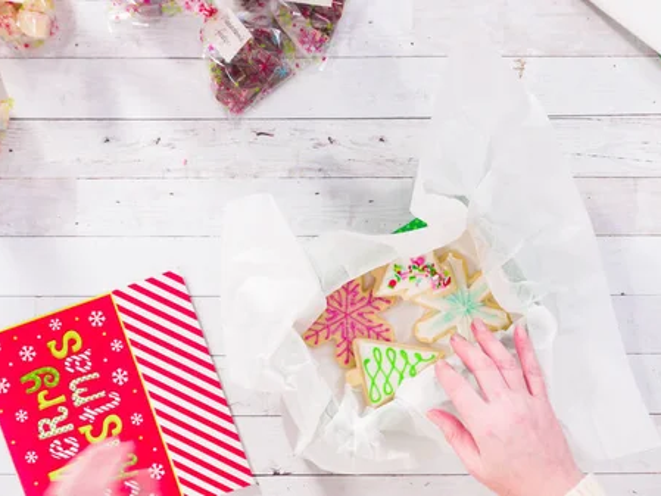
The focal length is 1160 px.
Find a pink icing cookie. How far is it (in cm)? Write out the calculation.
Position in the image: (351, 321)
Edges: (309, 345), (387, 298)
Size in pixels = √((387 − 309)² + (345 − 298)²) = 91 px
Actual size ≈ 8.4 cm
Distance = focal length × actual size ÷ size in pixels = 1160 × 8.4 ÷ 91 = 107.1 cm
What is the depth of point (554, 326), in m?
0.982
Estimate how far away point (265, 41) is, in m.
1.061
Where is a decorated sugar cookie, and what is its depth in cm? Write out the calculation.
Position in the image: (458, 305)
Edges: (414, 330), (489, 289)
Size in pixels = √((489 − 414)² + (330 − 289)²) = 85 px
Actual size ≈ 7.9 cm
Distance = focal length × actual size ÷ size in pixels = 1160 × 7.9 ÷ 85 = 107.8 cm
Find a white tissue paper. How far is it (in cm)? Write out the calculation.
Position in the image: (511, 248)
Edges: (231, 365), (591, 230)
Size in pixels = √((591 − 231)² + (365 − 230)²) = 384 px
Actual size ≈ 33.2 cm
Distance = focal length × actual size ÷ size in pixels = 1160 × 33.2 ÷ 384 = 100.3 cm
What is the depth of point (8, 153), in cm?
109.2
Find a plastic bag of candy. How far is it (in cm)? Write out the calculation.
Position in the image: (246, 58)
Edges: (230, 11), (261, 99)
Size in pixels = √((261 − 230)² + (99 − 11)²) = 93 px
Actual size ≈ 8.6 cm
Distance = focal length × actual size ÷ size in pixels = 1160 × 8.6 ÷ 93 = 107.3 cm
